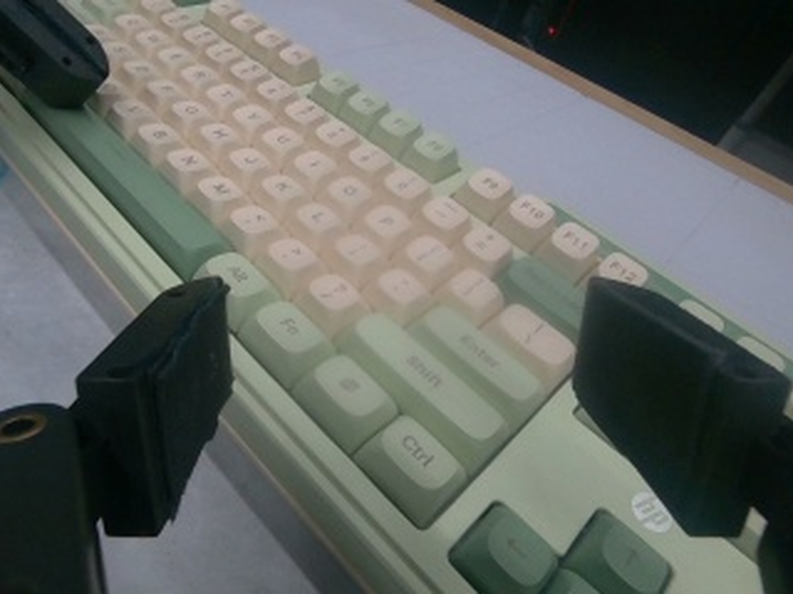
What gripper opening do I need for the Ctrl key at <407, 464>? Around 22 mm
How far off is the spacebar at <184, 241> from the keyboard at <239, 167>? Around 43 mm
Between the keyboard and the spacebar, what's closest to the camera? The spacebar
